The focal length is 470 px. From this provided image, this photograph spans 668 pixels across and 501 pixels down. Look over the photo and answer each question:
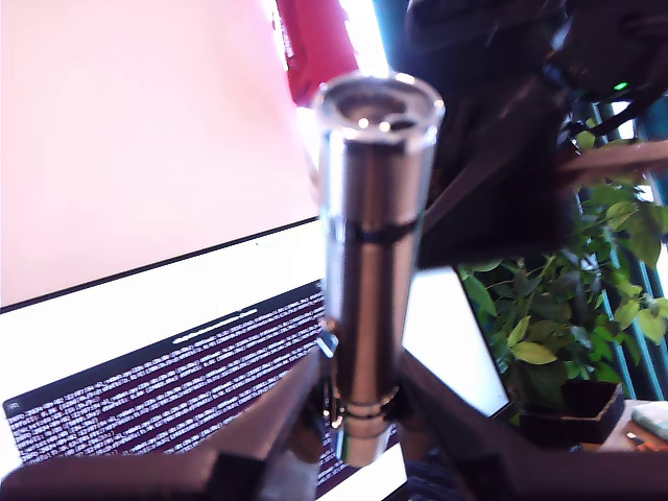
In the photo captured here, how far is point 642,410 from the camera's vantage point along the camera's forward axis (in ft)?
2.307

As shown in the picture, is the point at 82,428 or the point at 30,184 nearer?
the point at 82,428

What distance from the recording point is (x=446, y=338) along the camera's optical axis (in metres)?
0.596

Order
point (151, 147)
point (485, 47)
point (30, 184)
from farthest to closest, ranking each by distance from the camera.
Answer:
point (151, 147) → point (30, 184) → point (485, 47)

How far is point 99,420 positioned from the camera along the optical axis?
1.270 ft

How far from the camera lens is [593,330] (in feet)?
2.473

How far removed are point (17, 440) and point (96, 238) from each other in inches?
6.84

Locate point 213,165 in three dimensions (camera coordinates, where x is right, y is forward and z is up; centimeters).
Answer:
(-14.1, 50.3, 10.1)

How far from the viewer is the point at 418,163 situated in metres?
0.063

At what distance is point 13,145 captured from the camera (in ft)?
1.362

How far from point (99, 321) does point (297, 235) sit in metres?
0.210

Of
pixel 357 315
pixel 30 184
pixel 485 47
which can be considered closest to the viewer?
pixel 357 315

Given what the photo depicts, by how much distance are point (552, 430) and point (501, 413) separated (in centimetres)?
16.4

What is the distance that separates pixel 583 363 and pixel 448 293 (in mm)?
291

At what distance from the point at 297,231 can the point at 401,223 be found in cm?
45.6

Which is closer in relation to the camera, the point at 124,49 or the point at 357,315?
the point at 357,315

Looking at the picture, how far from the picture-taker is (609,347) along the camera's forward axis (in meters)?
0.789

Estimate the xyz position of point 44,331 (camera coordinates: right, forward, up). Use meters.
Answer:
(-0.240, 0.379, -0.057)

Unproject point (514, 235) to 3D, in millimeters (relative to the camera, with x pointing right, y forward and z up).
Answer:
(74, 208, 11)

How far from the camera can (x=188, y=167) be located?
48.9cm

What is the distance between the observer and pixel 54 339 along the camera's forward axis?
0.381m

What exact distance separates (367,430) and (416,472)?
1.3 centimetres

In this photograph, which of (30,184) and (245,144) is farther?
(245,144)
